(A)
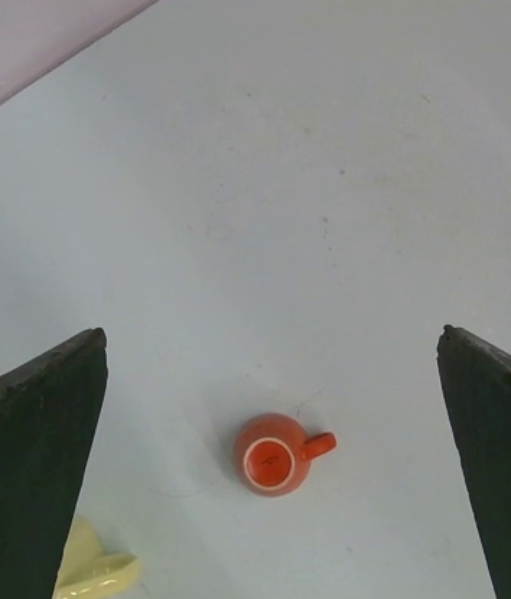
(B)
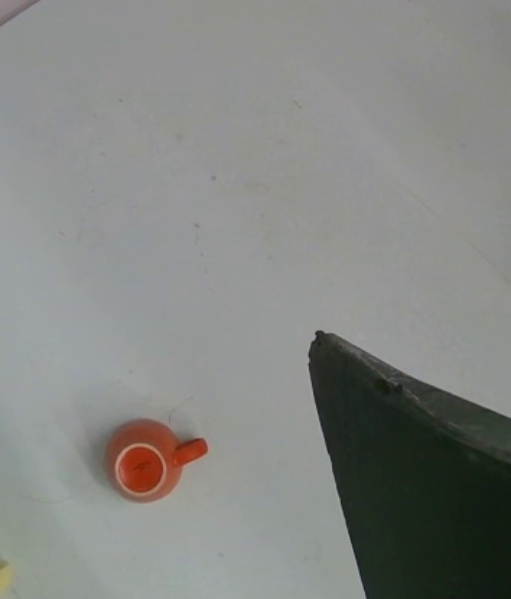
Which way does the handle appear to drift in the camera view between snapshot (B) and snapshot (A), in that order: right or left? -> right
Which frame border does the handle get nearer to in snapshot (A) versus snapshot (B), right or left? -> right
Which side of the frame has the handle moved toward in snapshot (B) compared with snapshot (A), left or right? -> left
